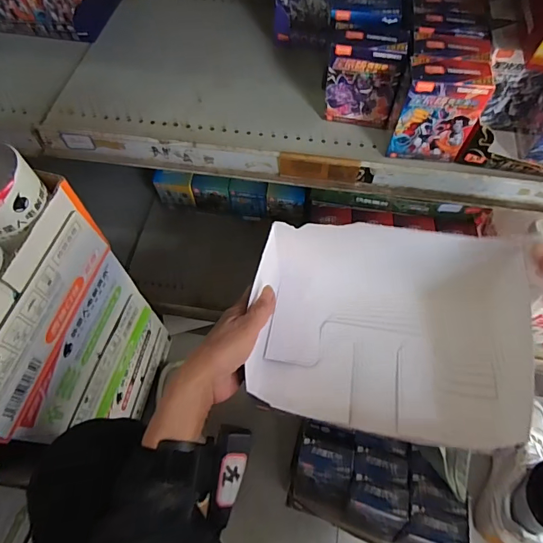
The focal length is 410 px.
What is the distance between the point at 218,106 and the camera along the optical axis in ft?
1.573

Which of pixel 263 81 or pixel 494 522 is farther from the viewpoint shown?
pixel 494 522

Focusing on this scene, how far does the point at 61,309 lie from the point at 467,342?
0.413 m

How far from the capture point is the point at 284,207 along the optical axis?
2.518 feet

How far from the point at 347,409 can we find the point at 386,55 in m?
0.342

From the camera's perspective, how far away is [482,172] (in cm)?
42.9

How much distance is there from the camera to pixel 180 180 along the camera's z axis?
74.6cm

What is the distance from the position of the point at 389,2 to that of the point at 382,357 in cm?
37.0

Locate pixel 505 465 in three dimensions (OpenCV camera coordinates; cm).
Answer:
(39.3, 31.8, 75.3)

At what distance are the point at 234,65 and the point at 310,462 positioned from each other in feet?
1.796

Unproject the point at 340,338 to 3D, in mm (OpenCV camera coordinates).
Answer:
(73, 68, 456)

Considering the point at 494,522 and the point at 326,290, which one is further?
the point at 494,522

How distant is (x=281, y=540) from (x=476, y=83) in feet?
2.454

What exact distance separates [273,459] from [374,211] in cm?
48.1

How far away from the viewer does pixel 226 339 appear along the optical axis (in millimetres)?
365

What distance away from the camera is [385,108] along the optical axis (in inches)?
17.01

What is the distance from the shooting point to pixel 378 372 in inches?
17.25

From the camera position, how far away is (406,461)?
61.7 centimetres

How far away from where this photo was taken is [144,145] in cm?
45.6

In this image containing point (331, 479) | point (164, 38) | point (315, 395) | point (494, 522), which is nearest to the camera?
point (315, 395)

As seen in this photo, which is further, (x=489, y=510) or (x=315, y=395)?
(x=489, y=510)

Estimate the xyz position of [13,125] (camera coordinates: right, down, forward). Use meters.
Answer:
(-0.304, -0.173, 0.463)

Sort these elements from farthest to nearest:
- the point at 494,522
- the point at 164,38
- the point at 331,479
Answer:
the point at 494,522
the point at 331,479
the point at 164,38
